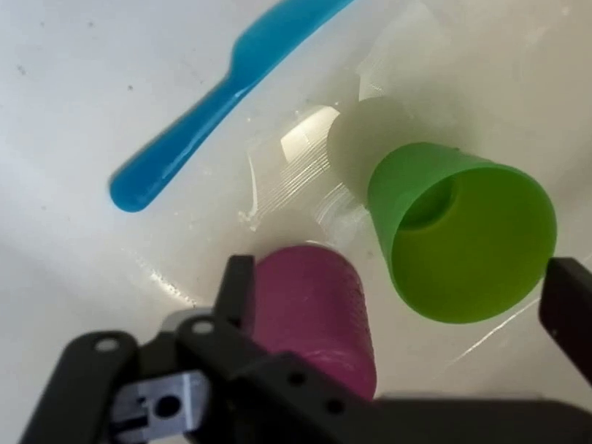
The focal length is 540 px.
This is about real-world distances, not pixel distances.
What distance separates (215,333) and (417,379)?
0.936 ft

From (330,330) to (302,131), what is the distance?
10.7 centimetres

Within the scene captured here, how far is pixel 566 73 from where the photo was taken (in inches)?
11.60

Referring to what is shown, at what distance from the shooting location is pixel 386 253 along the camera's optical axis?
23.9 centimetres

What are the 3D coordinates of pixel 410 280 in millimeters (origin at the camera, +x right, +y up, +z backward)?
(57, -29, -269)

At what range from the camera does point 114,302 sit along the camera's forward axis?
30.2 centimetres

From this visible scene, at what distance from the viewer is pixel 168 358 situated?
0.370ft

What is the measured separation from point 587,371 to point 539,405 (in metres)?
0.050

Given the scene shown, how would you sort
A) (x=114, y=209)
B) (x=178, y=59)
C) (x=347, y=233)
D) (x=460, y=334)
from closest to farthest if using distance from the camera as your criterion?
(x=178, y=59) → (x=114, y=209) → (x=347, y=233) → (x=460, y=334)

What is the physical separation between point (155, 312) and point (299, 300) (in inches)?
3.68

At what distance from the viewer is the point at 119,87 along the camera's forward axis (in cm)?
27.0

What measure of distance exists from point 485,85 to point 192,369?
0.244 m

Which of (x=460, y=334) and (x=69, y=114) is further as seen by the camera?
(x=460, y=334)

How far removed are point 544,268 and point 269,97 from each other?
0.157 m

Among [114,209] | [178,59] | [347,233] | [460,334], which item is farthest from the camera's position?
[460,334]

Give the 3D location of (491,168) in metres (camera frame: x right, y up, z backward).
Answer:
(0.087, 0.024, -0.239)

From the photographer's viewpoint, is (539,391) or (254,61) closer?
(254,61)

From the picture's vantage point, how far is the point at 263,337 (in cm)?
27.0

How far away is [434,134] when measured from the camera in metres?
0.301

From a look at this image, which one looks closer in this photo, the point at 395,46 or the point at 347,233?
the point at 395,46

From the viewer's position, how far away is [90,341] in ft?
0.351

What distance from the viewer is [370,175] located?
0.307m

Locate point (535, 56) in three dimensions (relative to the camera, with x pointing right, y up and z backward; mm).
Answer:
(129, 89, -289)
